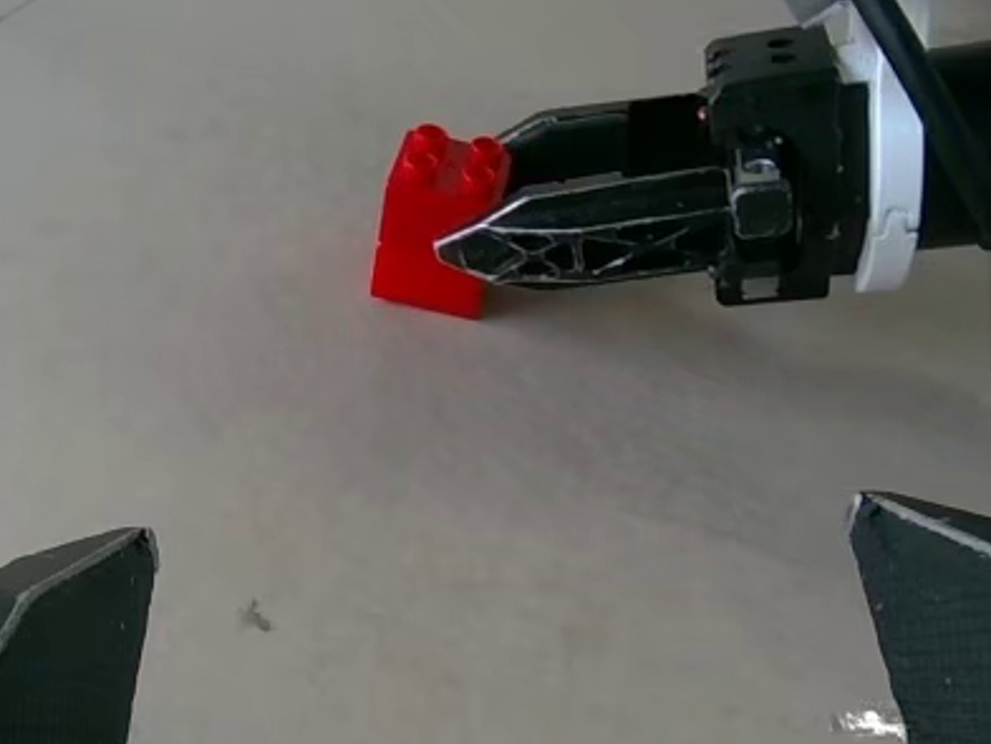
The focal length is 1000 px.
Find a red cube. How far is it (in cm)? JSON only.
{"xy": [429, 223], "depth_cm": 26.6}
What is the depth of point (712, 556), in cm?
22.8
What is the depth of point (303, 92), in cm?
35.4
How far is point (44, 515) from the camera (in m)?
0.221
